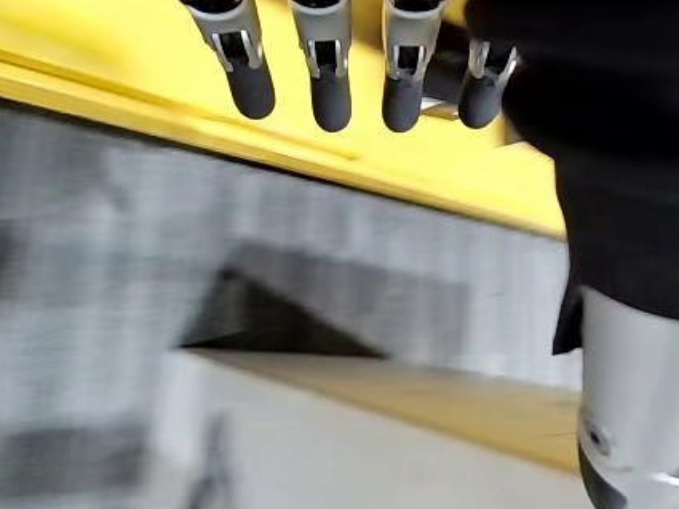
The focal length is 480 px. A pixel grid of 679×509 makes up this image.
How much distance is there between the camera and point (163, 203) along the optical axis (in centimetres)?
54.0

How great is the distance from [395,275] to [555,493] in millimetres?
514

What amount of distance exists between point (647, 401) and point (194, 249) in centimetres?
52.2

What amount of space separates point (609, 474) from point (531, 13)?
0.076 metres

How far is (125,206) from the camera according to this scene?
1.727 ft

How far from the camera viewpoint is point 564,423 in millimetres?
231

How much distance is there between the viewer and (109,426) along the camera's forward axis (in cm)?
51.0

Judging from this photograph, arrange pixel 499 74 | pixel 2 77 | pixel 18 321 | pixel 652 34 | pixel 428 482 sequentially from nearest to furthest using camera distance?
pixel 652 34 → pixel 499 74 → pixel 428 482 → pixel 2 77 → pixel 18 321

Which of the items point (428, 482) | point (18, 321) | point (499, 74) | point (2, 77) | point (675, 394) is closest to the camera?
point (675, 394)

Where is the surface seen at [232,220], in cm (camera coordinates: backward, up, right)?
(-56.7, 3.9, -11.9)

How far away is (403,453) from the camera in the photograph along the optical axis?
210 millimetres

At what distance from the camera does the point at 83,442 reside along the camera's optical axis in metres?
0.501

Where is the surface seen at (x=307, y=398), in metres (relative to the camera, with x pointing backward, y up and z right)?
(-0.282, -0.082, -0.017)

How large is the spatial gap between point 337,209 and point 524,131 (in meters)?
0.559

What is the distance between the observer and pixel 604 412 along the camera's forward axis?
7.6 cm

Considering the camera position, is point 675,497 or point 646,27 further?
point 675,497

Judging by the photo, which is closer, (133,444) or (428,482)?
(428,482)

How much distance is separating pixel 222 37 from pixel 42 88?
29.4 cm

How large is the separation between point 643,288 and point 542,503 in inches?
4.76

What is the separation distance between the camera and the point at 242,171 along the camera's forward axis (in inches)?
22.63

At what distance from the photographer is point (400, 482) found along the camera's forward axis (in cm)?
20.9

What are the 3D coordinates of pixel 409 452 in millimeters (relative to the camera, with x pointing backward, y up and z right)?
(-207, -85, 31)

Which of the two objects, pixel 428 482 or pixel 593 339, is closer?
pixel 593 339
